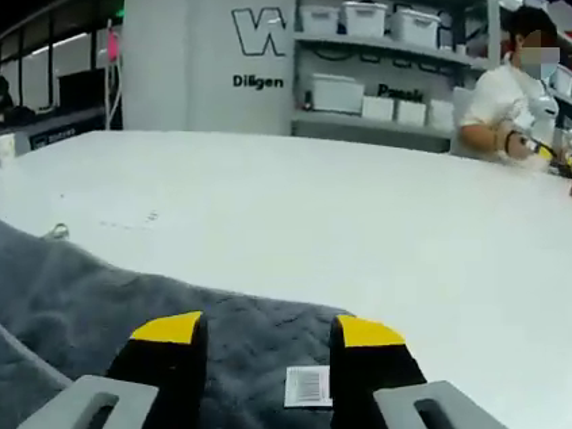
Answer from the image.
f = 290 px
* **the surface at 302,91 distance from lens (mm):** 2267
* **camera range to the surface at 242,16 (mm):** 2071
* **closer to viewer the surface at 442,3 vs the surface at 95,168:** surface at 95,168
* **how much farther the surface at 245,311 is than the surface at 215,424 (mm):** 86
